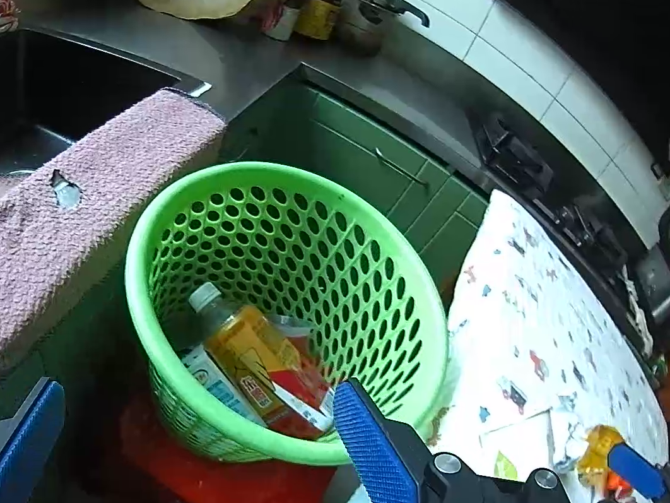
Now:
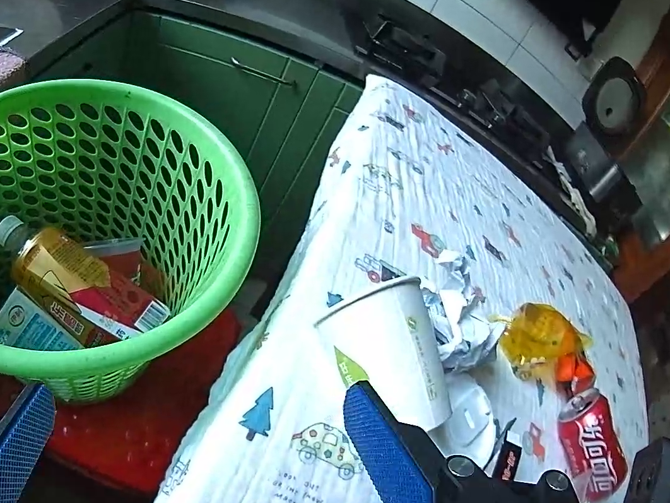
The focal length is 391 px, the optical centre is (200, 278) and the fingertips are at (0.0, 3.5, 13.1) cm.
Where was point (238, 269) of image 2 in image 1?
[439, 387]
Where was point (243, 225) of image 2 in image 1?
[439, 346]
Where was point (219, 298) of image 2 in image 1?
[428, 409]
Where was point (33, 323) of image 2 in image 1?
[214, 387]
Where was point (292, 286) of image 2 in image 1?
[454, 397]
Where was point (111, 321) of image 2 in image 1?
[301, 403]
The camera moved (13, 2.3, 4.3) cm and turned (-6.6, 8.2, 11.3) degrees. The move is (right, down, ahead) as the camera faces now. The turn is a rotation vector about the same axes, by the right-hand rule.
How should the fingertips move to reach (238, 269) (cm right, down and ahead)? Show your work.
Same point in image 1: (439, 387)
Lens distortion: too large to triangulate
Estimated depth ≈ 23.5 cm
Right of the camera = (x − centre x) × depth ÷ focal length = (238 − 200) × 23.5 ÷ 391 = 2.3 cm
Down from the camera = (y − centre y) × depth ÷ focal length = (269 − 278) × 23.5 ÷ 391 = -0.5 cm
From the fingertips = (right, down, depth) − fingertips = (2.3, -0.5, 23.5) − (0.0, 3.5, 13.1) = (2.3, -4.0, 10.4) cm
Between the fingers? no
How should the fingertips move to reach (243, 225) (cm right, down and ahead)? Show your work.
Same point in image 1: (439, 346)
Lens distortion: too large to triangulate
Estimated depth ≈ 25.8 cm
Right of the camera = (x − centre x) × depth ÷ focal length = (243 − 200) × 25.8 ÷ 391 = 2.8 cm
Down from the camera = (y − centre y) × depth ÷ focal length = (225 − 278) × 25.8 ÷ 391 = -3.5 cm
From the fingertips = (right, down, depth) − fingertips = (2.8, -3.5, 25.8) − (0.0, 3.5, 13.1) = (2.8, -7.0, 12.7) cm
Between the fingers? no
